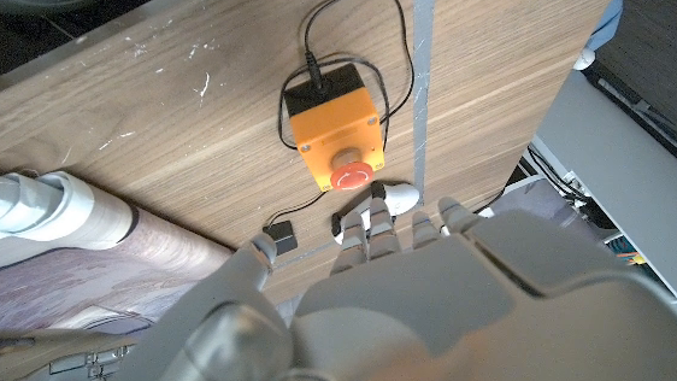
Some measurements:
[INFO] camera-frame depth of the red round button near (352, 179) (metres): 0.231
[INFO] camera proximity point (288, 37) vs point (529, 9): point (288, 37)
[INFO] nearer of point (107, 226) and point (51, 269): point (107, 226)
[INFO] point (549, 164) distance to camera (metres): 1.454
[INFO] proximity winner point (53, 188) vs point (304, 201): point (53, 188)
